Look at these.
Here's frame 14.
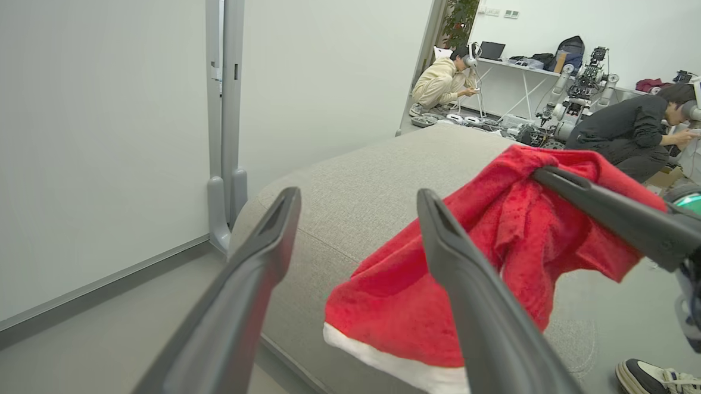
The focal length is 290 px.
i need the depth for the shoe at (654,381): The photo places the shoe at (654,381) at a depth of 607 mm.
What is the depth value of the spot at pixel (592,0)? The distance between the camera and the spot at pixel (592,0) comes out to 2866 mm.
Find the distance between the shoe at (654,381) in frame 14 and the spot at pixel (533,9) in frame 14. The Euclidean distance from the shoe at (654,381) in frame 14 to the spot at pixel (533,9) in frame 14 measures 4039 mm.
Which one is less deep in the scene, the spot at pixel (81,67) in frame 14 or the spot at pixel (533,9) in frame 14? Between the spot at pixel (81,67) in frame 14 and the spot at pixel (533,9) in frame 14, the one closer to the camera is the spot at pixel (81,67) in frame 14.
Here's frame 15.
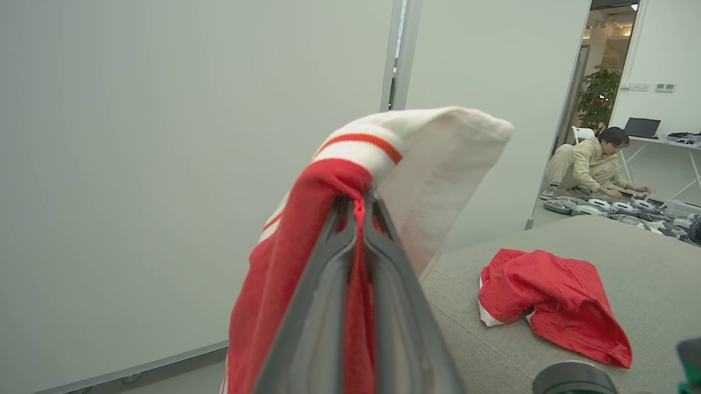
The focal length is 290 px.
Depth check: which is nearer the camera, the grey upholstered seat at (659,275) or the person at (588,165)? Measured from the camera, the closer of the grey upholstered seat at (659,275) and the person at (588,165) is the grey upholstered seat.
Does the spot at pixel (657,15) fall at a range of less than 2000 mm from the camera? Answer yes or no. no
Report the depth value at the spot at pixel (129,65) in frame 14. From the lens, the spot at pixel (129,65) in frame 14 is about 466 mm away.
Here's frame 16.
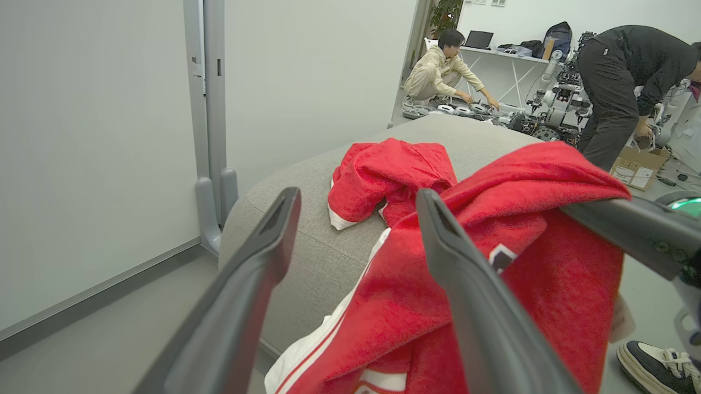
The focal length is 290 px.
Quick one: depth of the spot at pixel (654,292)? The photo places the spot at pixel (654,292) at a depth of 920 mm.
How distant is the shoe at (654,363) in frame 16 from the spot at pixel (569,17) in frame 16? From the spot at pixel (569,17) in frame 16 to the shoe at (654,363) in frame 16 it is 3824 mm.
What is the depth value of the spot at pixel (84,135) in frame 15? The estimated depth of the spot at pixel (84,135) in frame 15 from the camera is 439 mm.
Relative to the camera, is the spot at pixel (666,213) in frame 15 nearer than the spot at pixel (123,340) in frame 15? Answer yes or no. no
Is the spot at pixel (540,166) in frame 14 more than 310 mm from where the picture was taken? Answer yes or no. no
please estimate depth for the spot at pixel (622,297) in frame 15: In camera coordinates, the spot at pixel (622,297) in frame 15 has a depth of 533 mm.
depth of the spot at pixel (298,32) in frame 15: The spot at pixel (298,32) in frame 15 is at a depth of 563 mm.
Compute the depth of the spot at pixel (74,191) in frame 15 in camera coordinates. As far as I can tell, the spot at pixel (74,191) in frame 15 is 457 mm from the camera.
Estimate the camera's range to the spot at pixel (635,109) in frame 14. The spot at pixel (635,109) in frame 14 appears at a camera distance of 1602 mm.
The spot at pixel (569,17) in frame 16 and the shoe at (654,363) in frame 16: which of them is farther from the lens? Measured from the camera, the farther of the spot at pixel (569,17) in frame 16 and the shoe at (654,363) in frame 16 is the spot at pixel (569,17) in frame 16.
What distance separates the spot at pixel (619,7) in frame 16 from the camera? Relative to the camera, the spot at pixel (619,7) in frame 16 sits at a depth of 2732 mm.
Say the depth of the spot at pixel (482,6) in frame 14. Relative to the camera, the spot at pixel (482,6) in frame 14 sits at a depth of 3602 mm.
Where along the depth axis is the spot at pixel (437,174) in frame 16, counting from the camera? The spot at pixel (437,174) in frame 16 appears at a camera distance of 374 mm.
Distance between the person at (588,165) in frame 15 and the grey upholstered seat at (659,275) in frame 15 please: In the real scene, the person at (588,165) in frame 15 and the grey upholstered seat at (659,275) in frame 15 are separated by 2832 mm, point to point.
